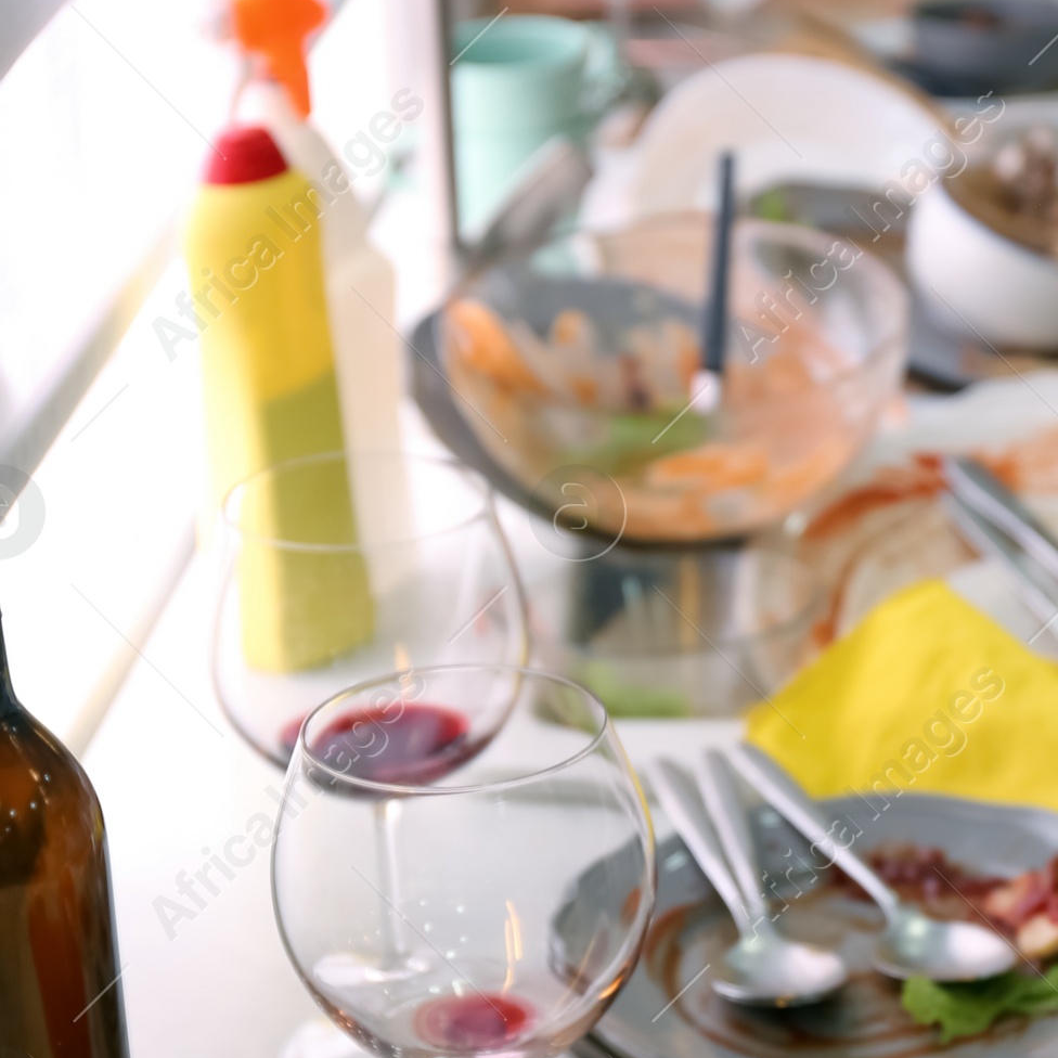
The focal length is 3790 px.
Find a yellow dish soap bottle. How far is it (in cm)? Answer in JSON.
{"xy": [274, 402], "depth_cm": 140.0}
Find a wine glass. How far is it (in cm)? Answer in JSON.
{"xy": [468, 917], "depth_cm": 107.5}
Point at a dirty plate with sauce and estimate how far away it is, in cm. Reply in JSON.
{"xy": [872, 1019], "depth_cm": 120.0}
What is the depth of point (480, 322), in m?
1.551
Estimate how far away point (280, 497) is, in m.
1.366
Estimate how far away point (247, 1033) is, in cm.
125.1
